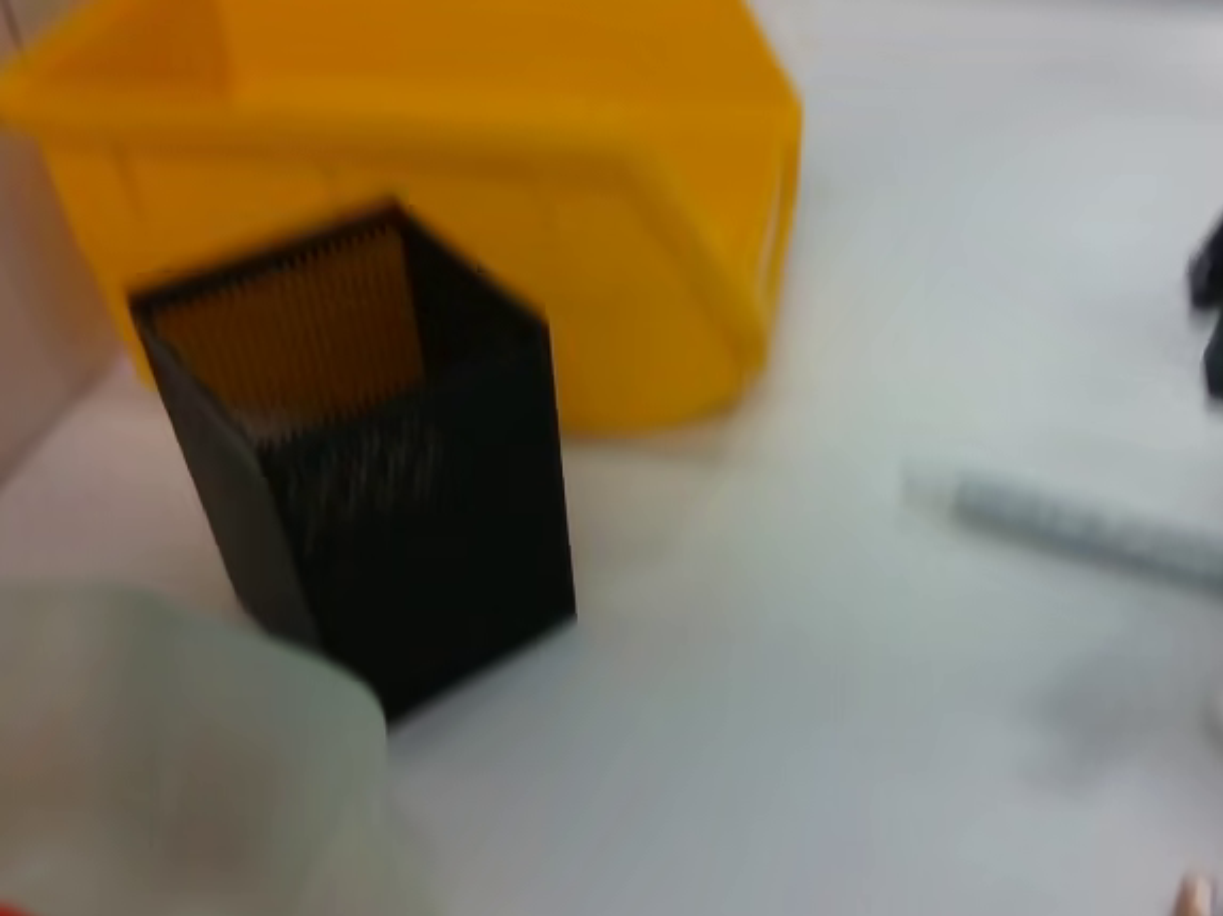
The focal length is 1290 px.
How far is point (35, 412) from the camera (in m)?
0.425
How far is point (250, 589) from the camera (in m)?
0.342
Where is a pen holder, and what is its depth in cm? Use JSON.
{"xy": [376, 459], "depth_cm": 28.0}
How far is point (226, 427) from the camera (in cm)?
26.8
